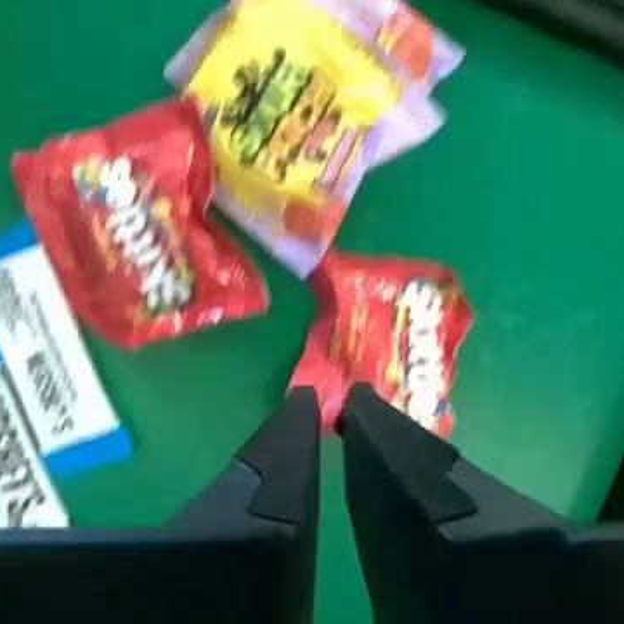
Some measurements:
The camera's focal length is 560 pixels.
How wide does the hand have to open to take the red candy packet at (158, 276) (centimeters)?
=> 6.0
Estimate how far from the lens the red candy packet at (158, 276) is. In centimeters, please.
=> 20.1
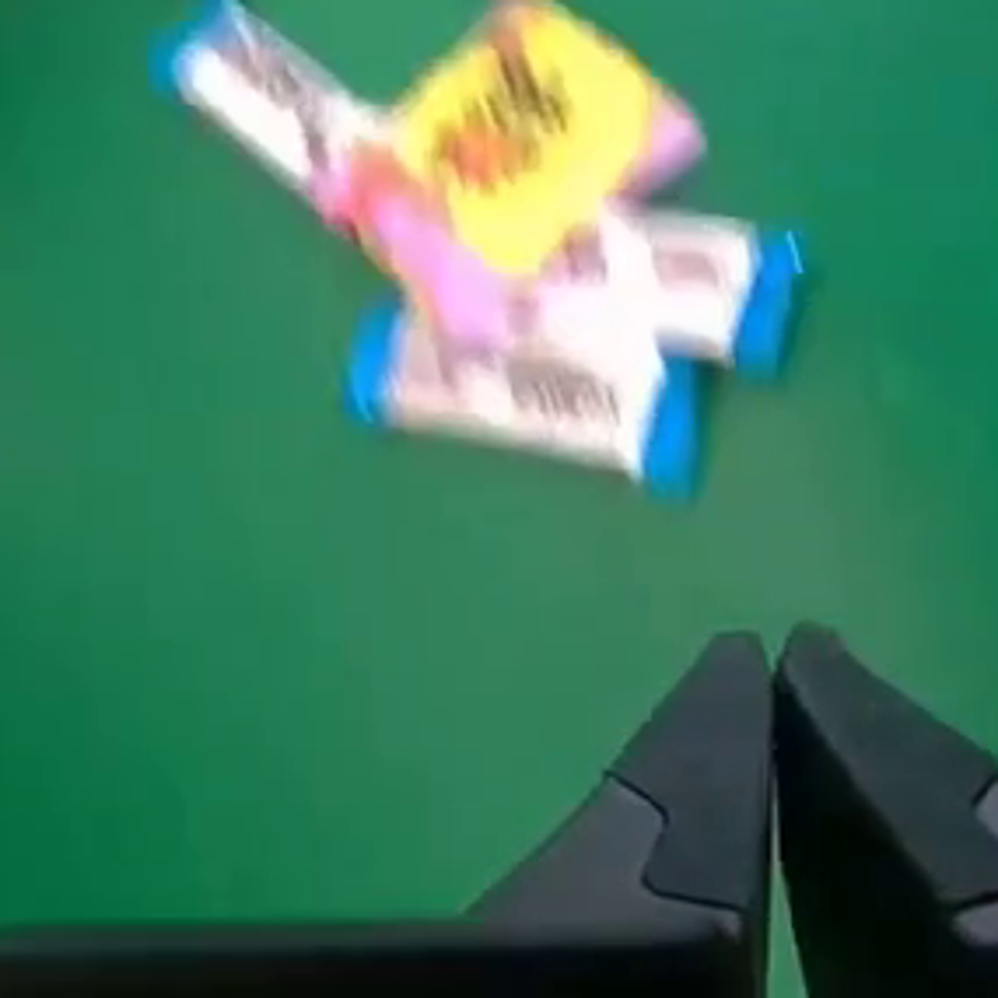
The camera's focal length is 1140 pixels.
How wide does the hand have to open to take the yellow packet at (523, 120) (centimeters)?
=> 6.1
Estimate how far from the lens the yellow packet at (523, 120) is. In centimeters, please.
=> 29.6
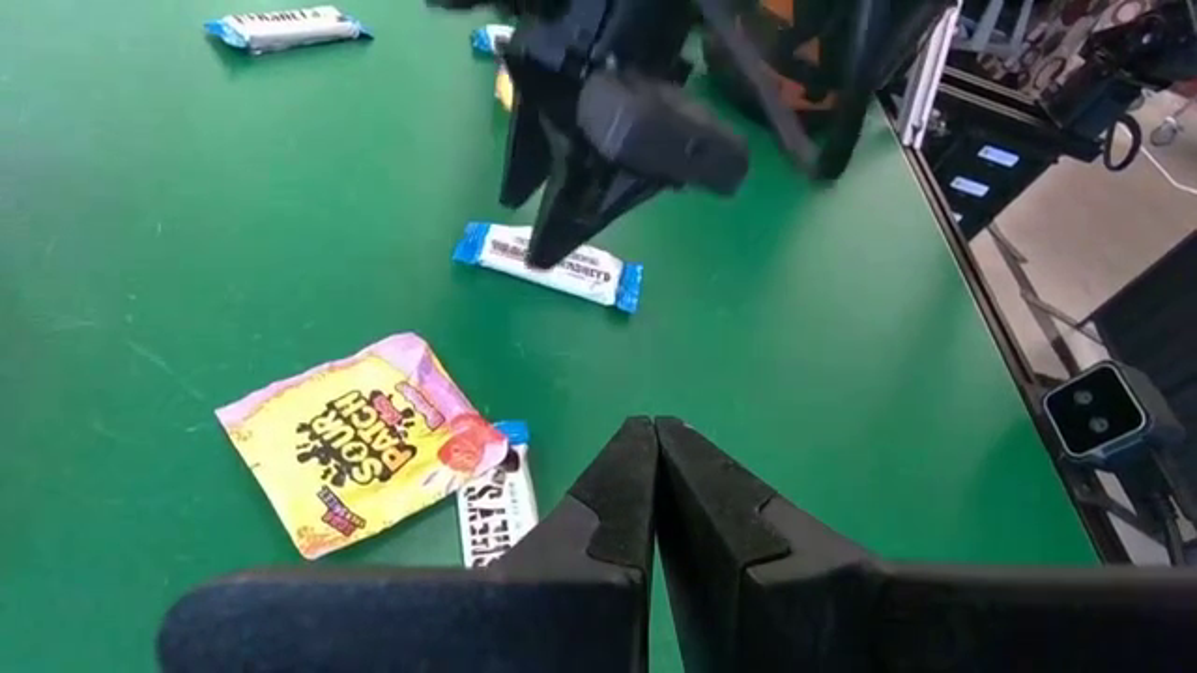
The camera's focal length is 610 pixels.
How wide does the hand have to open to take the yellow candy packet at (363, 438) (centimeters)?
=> 7.6
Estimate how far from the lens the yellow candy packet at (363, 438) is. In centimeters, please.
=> 22.1
